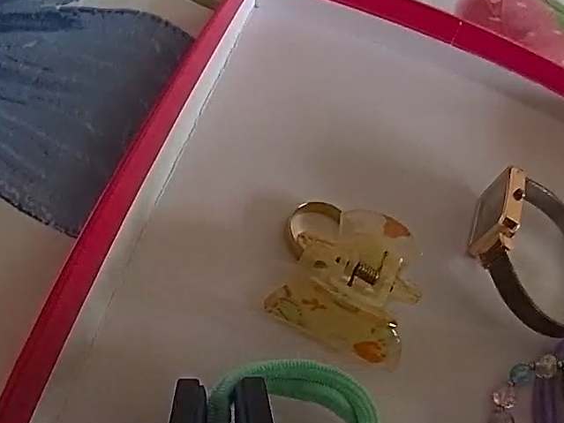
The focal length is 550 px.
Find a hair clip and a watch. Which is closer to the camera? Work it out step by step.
Hair clip: at (345, 279), depth ≈ 13.9 cm
Watch: at (498, 212), depth ≈ 16.7 cm
Compare the depths: 13.9 < 16.7
Closer: hair clip
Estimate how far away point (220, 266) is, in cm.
16.2
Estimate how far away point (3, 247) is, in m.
0.148
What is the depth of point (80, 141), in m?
0.169
